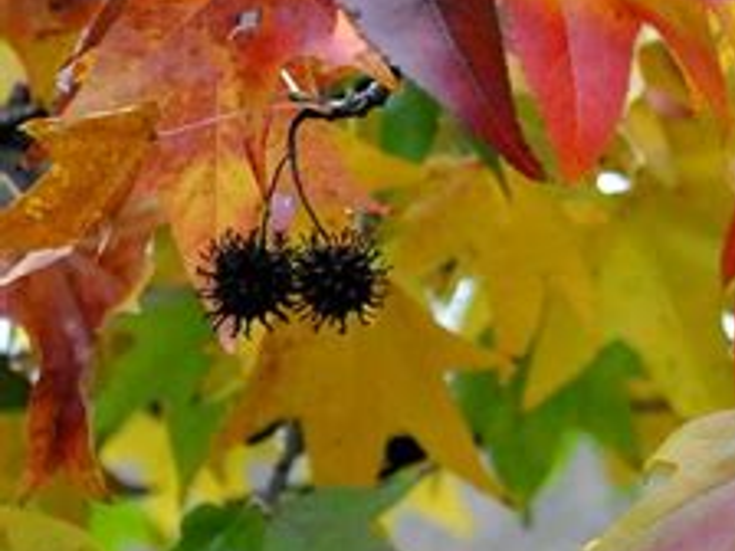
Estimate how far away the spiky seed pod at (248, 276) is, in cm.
145.3
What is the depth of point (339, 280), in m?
1.47
